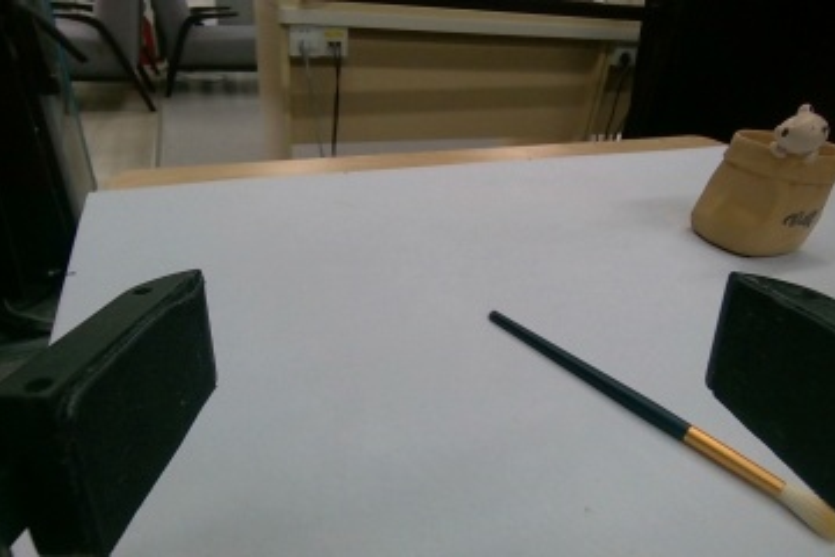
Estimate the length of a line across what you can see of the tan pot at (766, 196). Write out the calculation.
Physical size ≈ 7.6 cm
Opposite edges: (720, 166), (819, 217)
Apparent size = sqrt((819 - 720)^2 + (217 - 166)^2) = 111 px
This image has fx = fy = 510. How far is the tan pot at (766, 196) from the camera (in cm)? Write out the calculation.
Depth = focal length * physical size / apparent size = 510 * 7.6 / 111 = 34.9 cm
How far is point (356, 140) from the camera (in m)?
1.71
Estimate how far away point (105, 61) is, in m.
3.17
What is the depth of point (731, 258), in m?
0.37
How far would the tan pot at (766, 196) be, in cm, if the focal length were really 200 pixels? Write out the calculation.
Depth = focal length * physical size / apparent size = 200 * 7.6 / 111 = 13.7 cm
